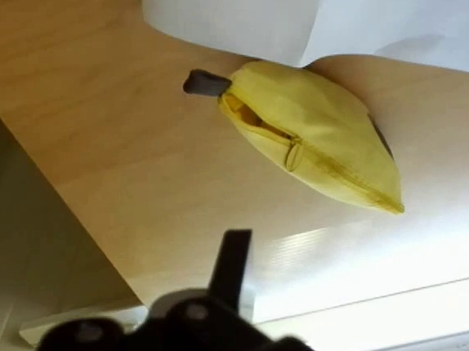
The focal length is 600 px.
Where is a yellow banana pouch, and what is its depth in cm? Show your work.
Location: (319, 131)
Opposite edges: (280, 168), (334, 83)
Size in the image = sqrt((334 - 280)^2 + (168 - 83)^2) = 101 px
Physical size ≈ 8.1 cm
Distance from the camera = focal length * physical size / size in the image = 600 * 8.1 / 101 = 48.1 cm
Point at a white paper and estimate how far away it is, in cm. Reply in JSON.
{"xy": [425, 13], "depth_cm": 45.6}
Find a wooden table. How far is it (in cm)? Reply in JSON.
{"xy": [105, 148], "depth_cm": 52.7}
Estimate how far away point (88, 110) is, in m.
0.500
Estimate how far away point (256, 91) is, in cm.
41.1
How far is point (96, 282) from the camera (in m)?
0.844
